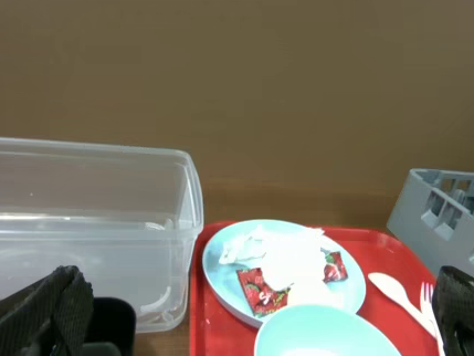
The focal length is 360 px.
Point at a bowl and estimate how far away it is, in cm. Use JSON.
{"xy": [307, 330], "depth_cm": 31.1}
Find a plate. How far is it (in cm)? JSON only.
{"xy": [221, 273], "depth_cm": 38.9}
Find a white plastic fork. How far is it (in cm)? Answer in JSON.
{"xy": [424, 295], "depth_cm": 41.6}
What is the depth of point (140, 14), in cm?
52.4
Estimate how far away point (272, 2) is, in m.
0.552
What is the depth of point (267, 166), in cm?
65.8
